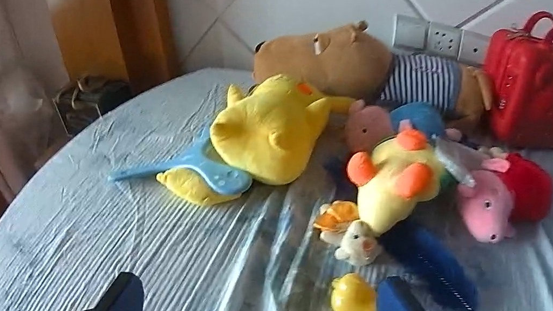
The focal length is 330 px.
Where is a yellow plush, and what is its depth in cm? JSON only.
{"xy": [267, 130], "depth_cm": 45.0}
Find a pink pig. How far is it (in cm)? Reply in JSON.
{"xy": [369, 125], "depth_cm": 52.3}
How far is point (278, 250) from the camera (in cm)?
43.0
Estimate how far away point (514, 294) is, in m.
0.335
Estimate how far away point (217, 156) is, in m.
0.525
